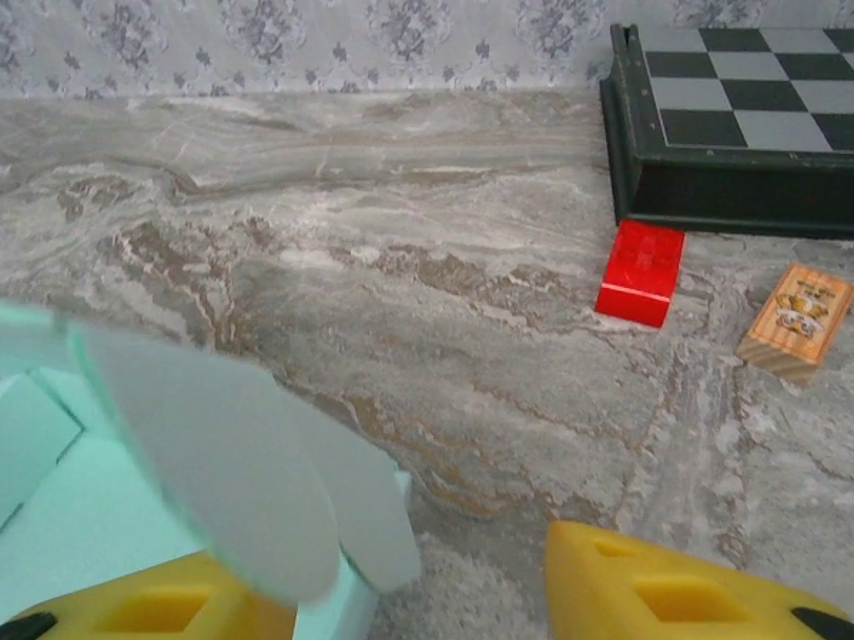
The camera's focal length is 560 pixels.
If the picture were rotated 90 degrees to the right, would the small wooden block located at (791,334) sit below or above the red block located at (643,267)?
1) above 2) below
2) below
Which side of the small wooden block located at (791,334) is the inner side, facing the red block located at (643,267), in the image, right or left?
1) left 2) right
1) left
